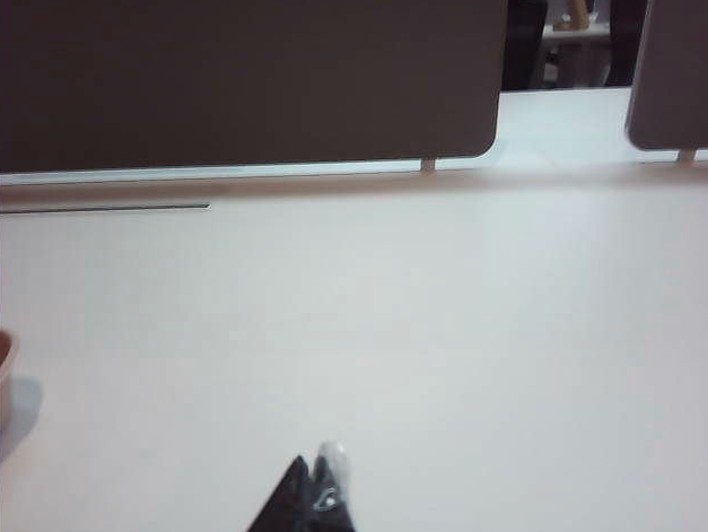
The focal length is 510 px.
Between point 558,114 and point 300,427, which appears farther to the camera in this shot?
point 558,114

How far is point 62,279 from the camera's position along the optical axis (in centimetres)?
54.1

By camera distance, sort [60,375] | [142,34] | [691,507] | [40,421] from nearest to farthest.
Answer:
[691,507] → [40,421] → [60,375] → [142,34]

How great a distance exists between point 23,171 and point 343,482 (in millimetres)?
807

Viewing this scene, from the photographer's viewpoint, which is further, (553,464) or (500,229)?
(500,229)

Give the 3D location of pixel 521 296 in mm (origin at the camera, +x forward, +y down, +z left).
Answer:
(465, 28, -152)

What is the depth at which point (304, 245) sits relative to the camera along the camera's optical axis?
58.8 centimetres

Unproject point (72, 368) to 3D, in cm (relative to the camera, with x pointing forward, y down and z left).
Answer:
(40.1, 7.9, 21.6)

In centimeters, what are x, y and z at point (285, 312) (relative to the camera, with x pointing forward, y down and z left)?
(46.0, 4.1, 6.2)

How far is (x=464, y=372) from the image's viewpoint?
1.223 ft

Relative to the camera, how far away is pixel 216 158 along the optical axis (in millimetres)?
818

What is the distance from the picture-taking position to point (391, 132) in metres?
0.792

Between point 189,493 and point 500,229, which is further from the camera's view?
point 500,229

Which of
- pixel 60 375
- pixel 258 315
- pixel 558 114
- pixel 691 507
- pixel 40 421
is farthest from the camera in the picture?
pixel 558 114

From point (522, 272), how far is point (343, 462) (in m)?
0.286

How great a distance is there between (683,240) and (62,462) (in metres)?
0.603

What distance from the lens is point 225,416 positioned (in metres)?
0.345

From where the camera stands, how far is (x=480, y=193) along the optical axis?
0.719 m

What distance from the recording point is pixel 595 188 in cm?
71.7

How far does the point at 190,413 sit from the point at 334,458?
10.8 centimetres

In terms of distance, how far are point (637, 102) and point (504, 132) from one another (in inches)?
12.01

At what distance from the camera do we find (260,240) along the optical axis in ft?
1.994

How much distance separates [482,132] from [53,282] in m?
0.610
